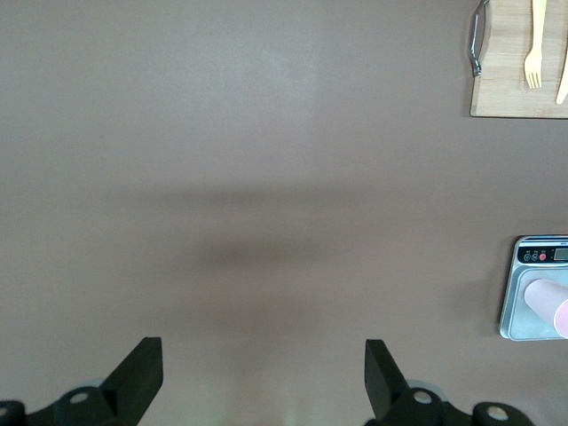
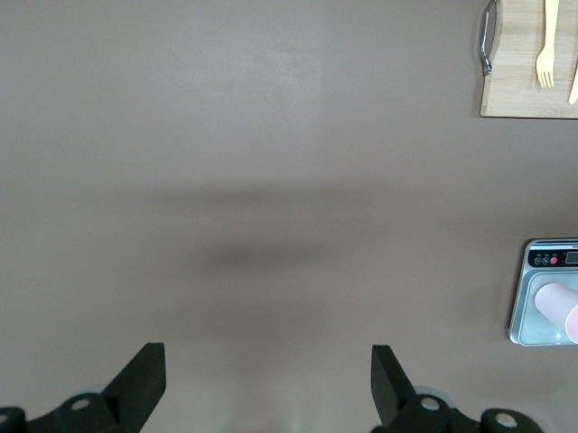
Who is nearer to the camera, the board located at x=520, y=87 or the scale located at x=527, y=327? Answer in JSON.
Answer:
{"result": "board"}
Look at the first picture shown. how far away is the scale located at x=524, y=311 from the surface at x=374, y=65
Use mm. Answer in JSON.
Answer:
{"result_mm": 508}
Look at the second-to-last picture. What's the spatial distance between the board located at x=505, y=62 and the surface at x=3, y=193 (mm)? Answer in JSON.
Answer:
{"result_mm": 784}
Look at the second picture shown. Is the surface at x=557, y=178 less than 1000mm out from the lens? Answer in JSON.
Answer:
{"result": true}
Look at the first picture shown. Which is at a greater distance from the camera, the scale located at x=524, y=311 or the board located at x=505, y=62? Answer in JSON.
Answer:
{"result": "scale"}
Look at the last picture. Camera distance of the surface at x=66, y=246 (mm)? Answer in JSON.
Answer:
{"result_mm": 538}
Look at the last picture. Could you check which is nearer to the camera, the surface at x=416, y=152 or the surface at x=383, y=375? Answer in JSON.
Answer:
{"result": "surface at x=383, y=375"}
